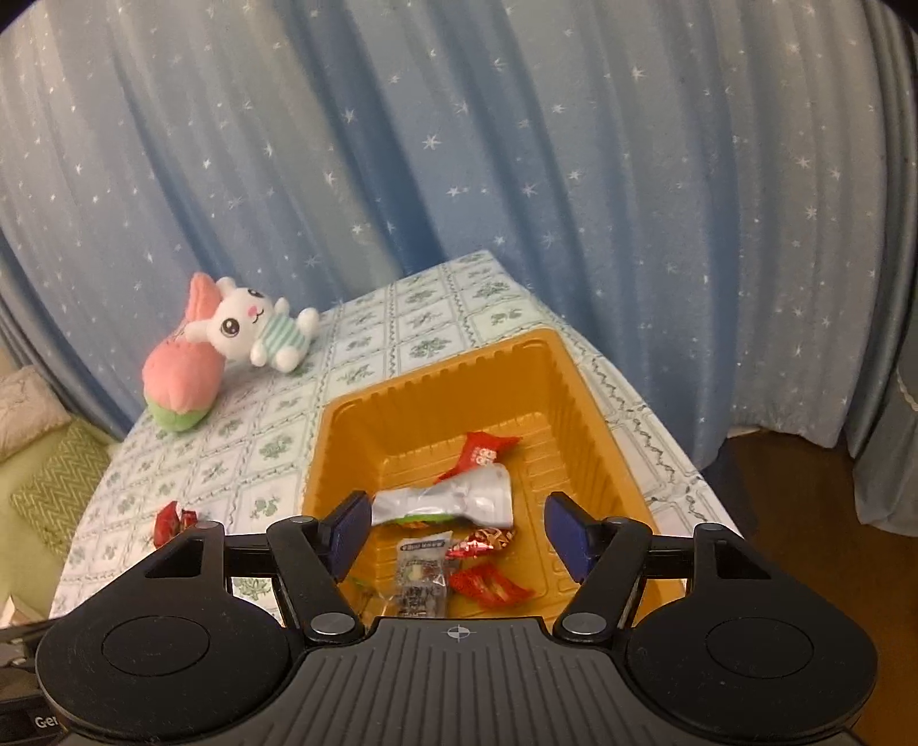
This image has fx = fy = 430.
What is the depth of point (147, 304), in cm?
88.0
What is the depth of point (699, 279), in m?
0.713
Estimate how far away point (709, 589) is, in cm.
6.0
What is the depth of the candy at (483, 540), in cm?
28.9
